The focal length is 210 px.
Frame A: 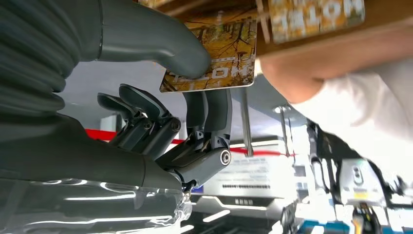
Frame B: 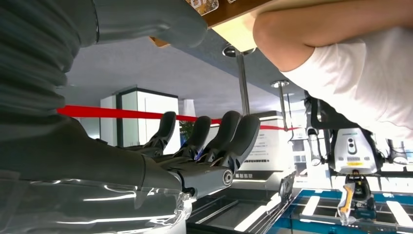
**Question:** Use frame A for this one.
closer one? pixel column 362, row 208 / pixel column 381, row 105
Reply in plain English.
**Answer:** Pixel column 381, row 105 sits closer.

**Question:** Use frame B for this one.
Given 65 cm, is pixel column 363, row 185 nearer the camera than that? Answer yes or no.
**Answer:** No.

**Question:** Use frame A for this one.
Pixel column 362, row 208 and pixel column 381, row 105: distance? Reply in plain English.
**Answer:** Close to 148.6 cm.

